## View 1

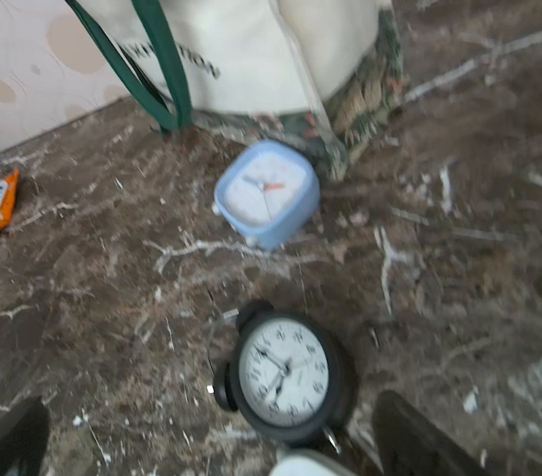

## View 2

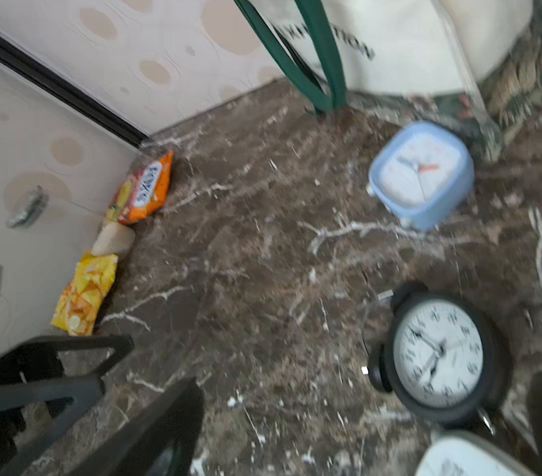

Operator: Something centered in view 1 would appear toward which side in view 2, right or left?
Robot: Right
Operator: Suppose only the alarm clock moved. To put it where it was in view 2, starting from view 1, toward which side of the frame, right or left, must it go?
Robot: Right
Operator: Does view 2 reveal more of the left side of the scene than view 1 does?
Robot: Yes
